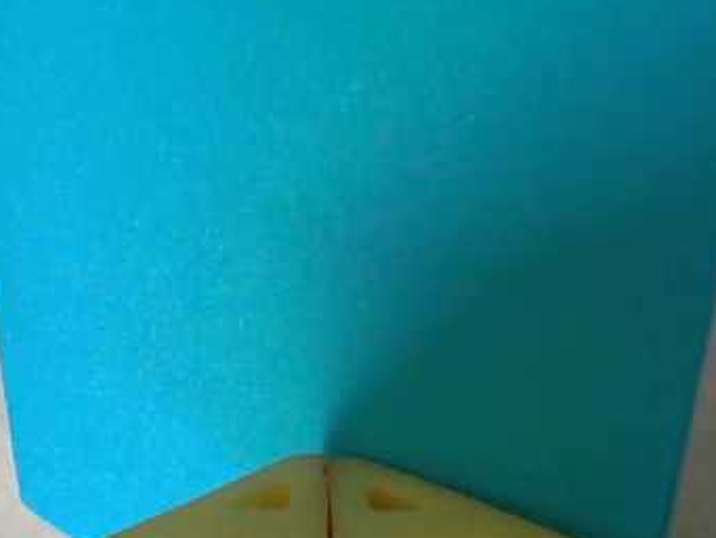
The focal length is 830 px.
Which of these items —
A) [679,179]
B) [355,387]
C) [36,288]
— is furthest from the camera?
[36,288]

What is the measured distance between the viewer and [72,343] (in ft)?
0.385

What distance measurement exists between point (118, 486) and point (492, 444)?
0.065m

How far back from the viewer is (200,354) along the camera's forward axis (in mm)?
101

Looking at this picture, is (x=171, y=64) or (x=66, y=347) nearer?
(x=171, y=64)

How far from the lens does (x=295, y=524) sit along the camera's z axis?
3.00 inches

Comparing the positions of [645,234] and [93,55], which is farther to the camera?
[93,55]

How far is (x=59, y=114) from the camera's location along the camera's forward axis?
102 millimetres

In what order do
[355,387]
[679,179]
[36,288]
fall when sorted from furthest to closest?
1. [36,288]
2. [355,387]
3. [679,179]

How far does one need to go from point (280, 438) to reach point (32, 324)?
4.8cm

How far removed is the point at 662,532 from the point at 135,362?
0.067 metres

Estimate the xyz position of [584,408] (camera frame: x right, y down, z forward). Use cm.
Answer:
(1.9, 1.2, 7.3)

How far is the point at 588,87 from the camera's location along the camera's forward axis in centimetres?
6.3

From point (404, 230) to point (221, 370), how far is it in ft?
0.113

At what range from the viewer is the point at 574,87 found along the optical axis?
63 millimetres

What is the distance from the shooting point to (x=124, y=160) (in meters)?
0.098

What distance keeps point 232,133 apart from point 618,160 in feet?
0.133

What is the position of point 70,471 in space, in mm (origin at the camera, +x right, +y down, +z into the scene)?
(-45, 31, 129)

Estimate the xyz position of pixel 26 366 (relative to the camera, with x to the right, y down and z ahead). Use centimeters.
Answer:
(-5.1, 1.5, 12.8)

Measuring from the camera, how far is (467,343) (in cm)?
7.8

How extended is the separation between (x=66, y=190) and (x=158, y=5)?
0.106 ft

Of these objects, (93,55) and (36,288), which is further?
(36,288)

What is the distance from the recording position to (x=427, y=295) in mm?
78
